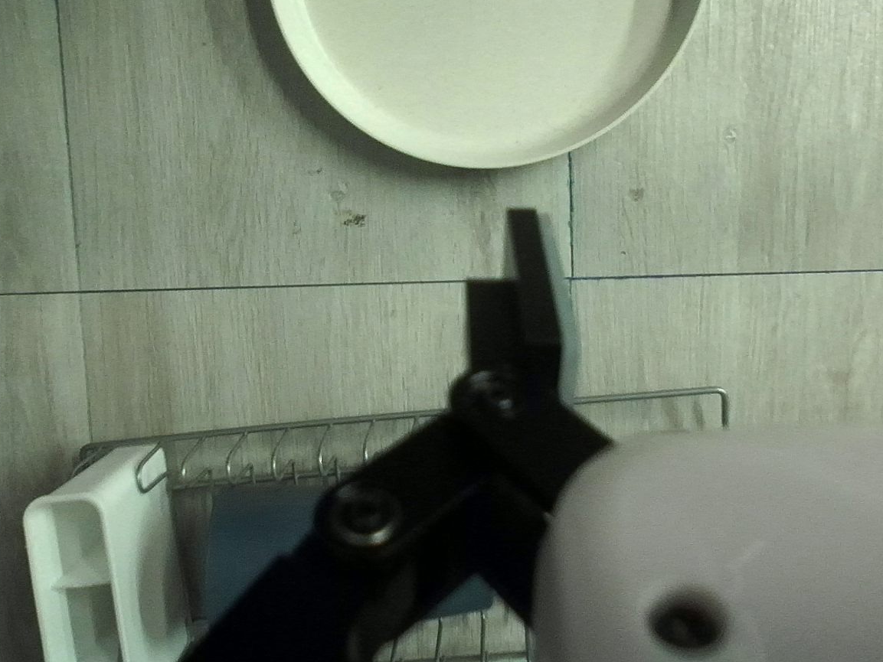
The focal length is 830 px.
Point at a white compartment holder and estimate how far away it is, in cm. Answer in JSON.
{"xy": [125, 597], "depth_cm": 45.0}
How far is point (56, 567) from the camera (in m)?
0.449
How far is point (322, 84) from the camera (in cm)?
47.5
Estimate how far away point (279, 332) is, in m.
0.512
